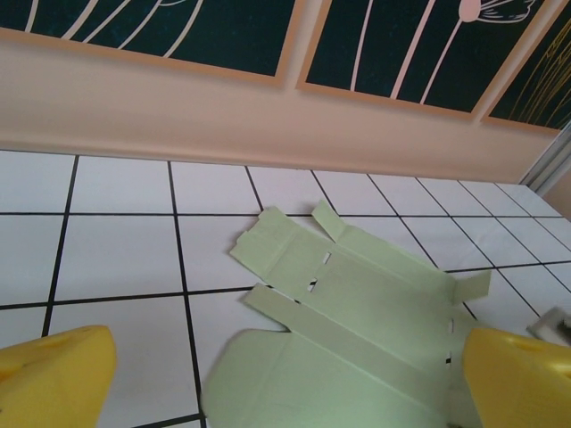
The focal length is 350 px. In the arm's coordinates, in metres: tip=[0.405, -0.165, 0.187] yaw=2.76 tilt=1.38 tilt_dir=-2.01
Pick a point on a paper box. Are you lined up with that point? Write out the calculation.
Paper box: at (357, 294)
Where the gripper would land if lowered vertically: below the image
Gap right in the image ≈ 0.126 m
Gap up in the image ≈ 0.183 m
Image right, in the arm's axes = (cos(yaw), sin(yaw)) = (cos(2.76), sin(2.76)) = (-0.928, 0.372)
Image up, in the arm's axes = (-sin(yaw), cos(yaw)) = (-0.372, -0.928)
Move = gap right × image right + gap up × image up = 0.126 × (-0.928, 0.372) + 0.183 × (-0.372, -0.928) = (-0.185, -0.123) m
New position = tip + move = (0.405, -0.165) + (-0.185, -0.123) = (0.220, -0.288) m
Length of the move = √((-0.185)² + (-0.123)²) = 0.222 m
Lined up (within 0.02 m)? 0.222 ≥ 0.02, so no
